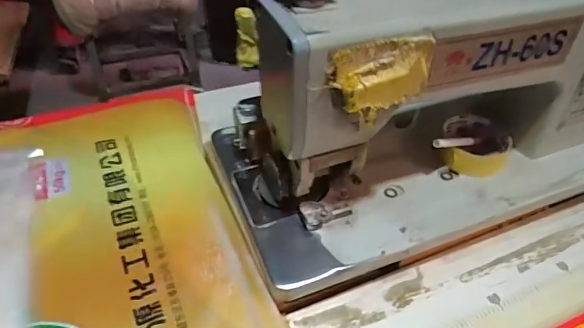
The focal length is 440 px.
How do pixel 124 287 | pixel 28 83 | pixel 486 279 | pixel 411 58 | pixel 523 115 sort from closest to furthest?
pixel 411 58, pixel 124 287, pixel 486 279, pixel 523 115, pixel 28 83

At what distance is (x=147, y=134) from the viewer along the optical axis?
22.39 inches

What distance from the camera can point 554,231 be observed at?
515 mm

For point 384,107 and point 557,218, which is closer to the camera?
point 384,107

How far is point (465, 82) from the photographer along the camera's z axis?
391 millimetres

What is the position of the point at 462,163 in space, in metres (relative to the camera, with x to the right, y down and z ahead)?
(0.194, 0.000, 0.493)

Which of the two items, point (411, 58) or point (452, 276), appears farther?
point (452, 276)

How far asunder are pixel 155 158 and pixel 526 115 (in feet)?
1.431

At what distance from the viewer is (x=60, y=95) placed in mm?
2060

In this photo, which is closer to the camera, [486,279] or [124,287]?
[124,287]

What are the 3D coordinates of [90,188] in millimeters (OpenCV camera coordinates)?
(-216, 27, 496)

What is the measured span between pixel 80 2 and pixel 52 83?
747mm

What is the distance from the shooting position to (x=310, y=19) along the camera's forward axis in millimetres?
319

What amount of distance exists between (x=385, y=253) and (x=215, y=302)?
163mm

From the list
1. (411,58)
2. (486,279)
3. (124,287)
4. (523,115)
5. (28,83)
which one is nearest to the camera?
(411,58)

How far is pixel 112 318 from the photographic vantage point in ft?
1.277

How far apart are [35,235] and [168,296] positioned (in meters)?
0.146

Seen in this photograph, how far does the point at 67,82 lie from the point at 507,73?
6.706 feet

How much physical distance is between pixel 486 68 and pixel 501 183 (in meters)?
0.149

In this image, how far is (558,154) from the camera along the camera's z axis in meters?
0.511

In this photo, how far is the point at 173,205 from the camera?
0.478 metres

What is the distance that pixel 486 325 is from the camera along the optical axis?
1.370ft

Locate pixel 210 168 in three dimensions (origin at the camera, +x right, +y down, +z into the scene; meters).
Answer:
(-0.095, 0.005, 0.531)
